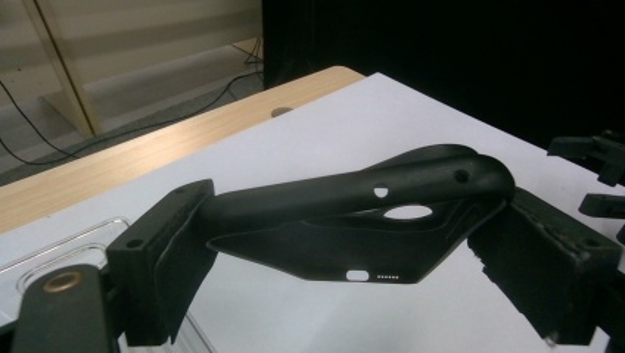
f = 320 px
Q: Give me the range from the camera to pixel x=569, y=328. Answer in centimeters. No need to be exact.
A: Depth: 7 centimeters.
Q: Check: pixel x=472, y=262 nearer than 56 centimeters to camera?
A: yep
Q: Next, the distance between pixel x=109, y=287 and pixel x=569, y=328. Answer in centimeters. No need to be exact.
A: Straight line: 10 centimeters.
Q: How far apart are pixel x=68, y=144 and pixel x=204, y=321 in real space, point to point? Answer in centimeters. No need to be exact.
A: My estimate is 152 centimeters.
